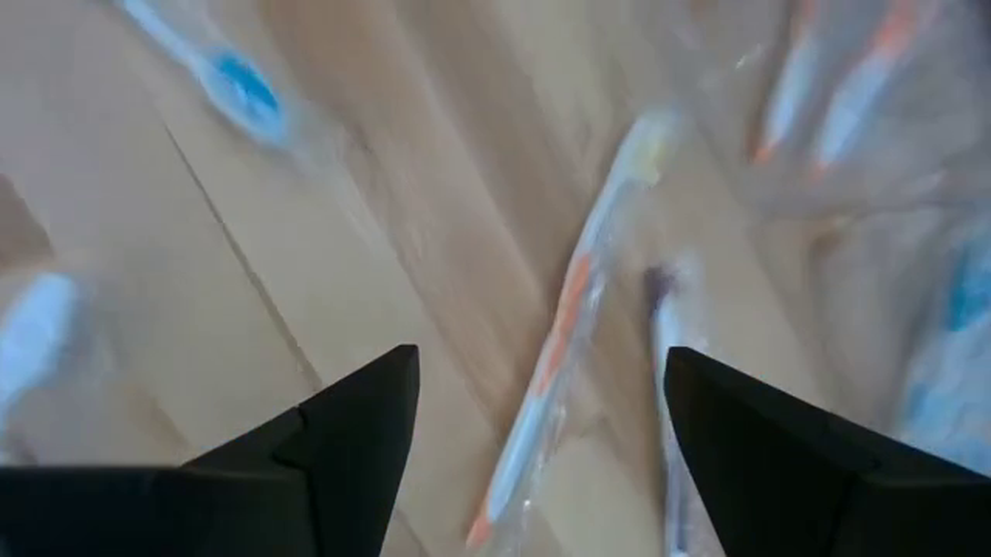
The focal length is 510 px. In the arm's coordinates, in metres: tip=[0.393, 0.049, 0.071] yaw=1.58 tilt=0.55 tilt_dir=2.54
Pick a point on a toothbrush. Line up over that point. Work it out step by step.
Toothbrush: pixel (644, 149)
Spot straight below the gripper: (448, 347)
Error right in the image ~ 0.089 m
Error up in the image ~ 0.086 m
Image right, in the arm's axes = (cos(yaw), sin(yaw)) = (cos(1.58), sin(1.58)) = (-0.009, 1.000)
Image up, in the arm's axes = (-sin(yaw), cos(yaw)) = (-1.000, -0.009)
Move = error right * image right + error up * image up = 0.089 * (-0.009, 1.000) + 0.086 * (-1.000, -0.009) = (-0.087, 0.088) m
New position = tip + move = (0.393, 0.049) + (-0.087, 0.088) = (0.306, 0.137) m
Length of the move = sqrt((-0.087)**2 + 0.088**2) = 0.124 m
Lined up before the move (within 0.02 m)? 0.124 >= 0.02, so no
